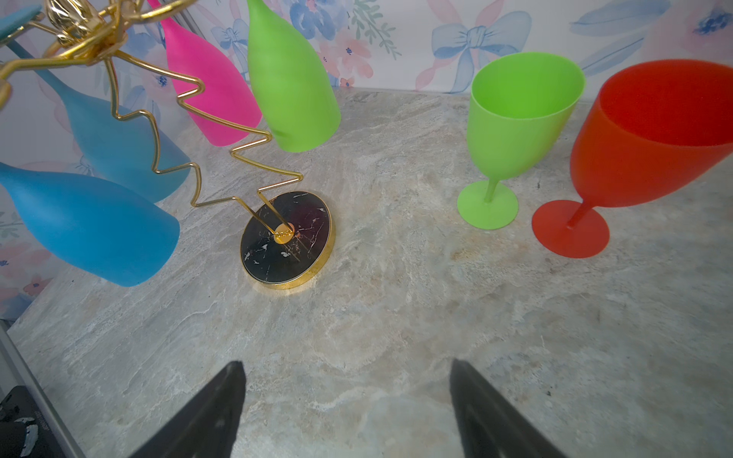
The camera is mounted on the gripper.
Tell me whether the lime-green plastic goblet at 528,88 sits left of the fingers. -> no
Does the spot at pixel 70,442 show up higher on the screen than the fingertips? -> No.
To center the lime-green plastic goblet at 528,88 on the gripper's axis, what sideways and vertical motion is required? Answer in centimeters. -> Go 17.8 cm right and 9.0 cm up.
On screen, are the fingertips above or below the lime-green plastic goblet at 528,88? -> In the image, the fingertips are below the lime-green plastic goblet at 528,88.
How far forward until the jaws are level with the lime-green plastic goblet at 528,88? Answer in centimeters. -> 21.3 cm ahead.
